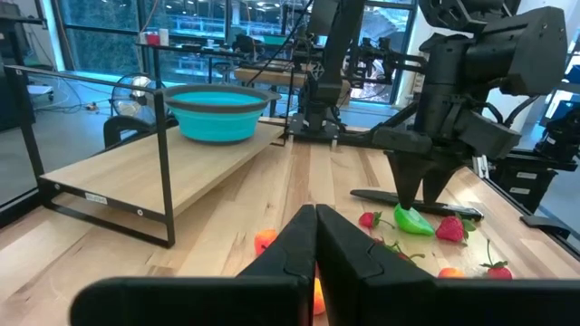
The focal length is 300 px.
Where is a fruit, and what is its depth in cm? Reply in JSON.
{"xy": [263, 235], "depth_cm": 34.3}
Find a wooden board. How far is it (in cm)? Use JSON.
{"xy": [118, 175], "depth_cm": 40.4}
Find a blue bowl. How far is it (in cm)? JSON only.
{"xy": [216, 110], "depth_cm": 47.9}
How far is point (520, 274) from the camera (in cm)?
35.9
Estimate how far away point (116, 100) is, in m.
3.141
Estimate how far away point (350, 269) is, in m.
0.064
